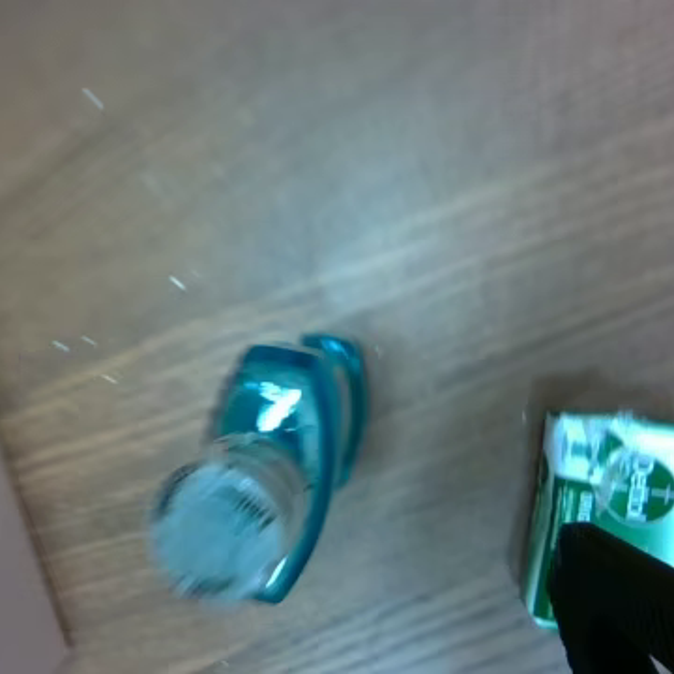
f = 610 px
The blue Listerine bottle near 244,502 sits 0.13 metres from the camera.
